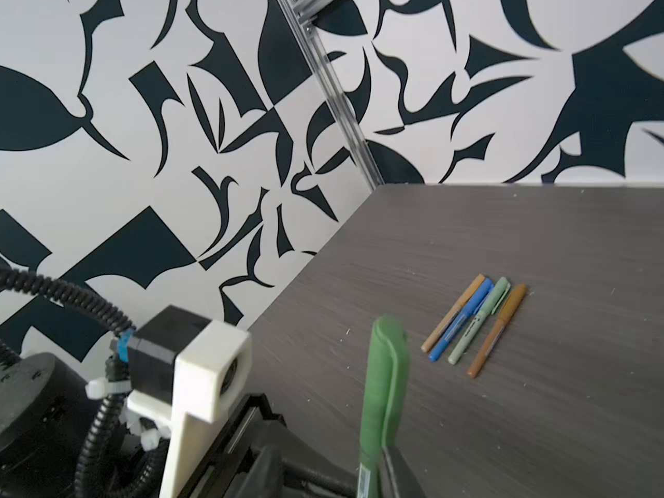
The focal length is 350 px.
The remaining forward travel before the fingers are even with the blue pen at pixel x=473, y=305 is 33.4 cm.
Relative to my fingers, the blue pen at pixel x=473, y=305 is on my right.
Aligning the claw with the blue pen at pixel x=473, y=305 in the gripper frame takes 19.7 cm right and 17.4 cm down.
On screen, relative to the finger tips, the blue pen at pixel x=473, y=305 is higher.
